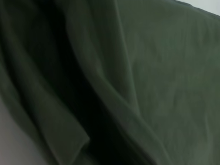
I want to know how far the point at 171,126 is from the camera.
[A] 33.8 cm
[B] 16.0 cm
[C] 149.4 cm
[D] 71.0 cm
A
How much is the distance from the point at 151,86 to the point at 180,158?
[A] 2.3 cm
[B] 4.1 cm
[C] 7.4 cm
C
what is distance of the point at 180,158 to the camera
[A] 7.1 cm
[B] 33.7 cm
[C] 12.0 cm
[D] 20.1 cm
B
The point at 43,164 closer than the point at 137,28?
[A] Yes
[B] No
A
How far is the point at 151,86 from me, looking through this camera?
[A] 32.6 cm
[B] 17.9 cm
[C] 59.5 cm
A
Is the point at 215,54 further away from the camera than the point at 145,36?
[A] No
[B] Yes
B
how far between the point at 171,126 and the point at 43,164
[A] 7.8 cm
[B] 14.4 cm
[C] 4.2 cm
B
